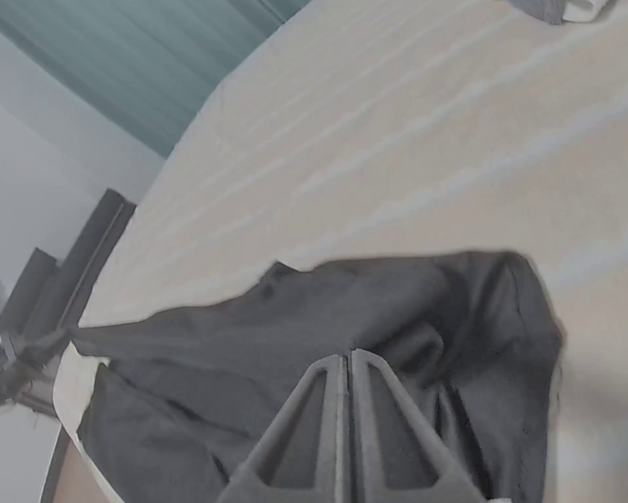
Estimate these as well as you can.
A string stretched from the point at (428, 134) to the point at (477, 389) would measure 18.1cm.
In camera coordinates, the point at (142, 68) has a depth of 182.2cm.
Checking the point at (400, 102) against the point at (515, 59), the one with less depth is the point at (515, 59).
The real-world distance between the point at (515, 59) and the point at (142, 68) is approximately 227.7cm.
